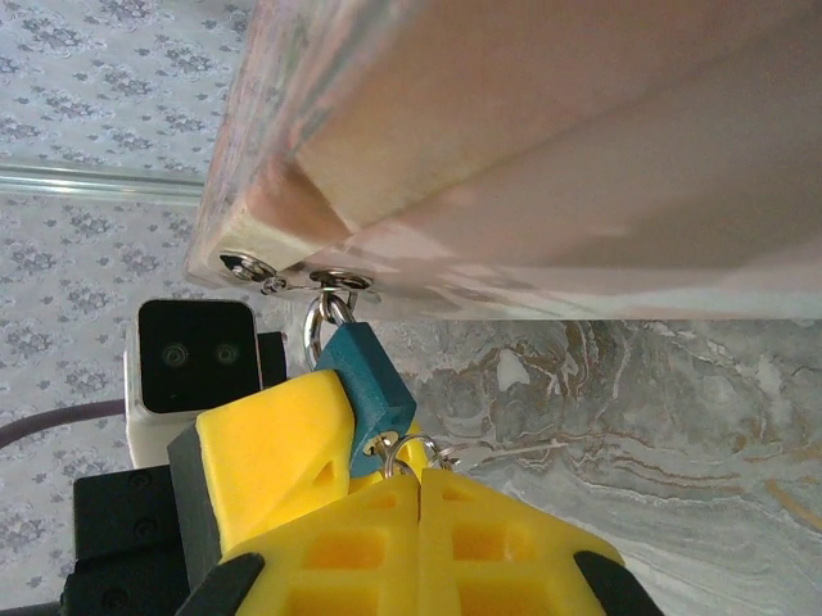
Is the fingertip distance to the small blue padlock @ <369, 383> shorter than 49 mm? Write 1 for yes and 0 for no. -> 1
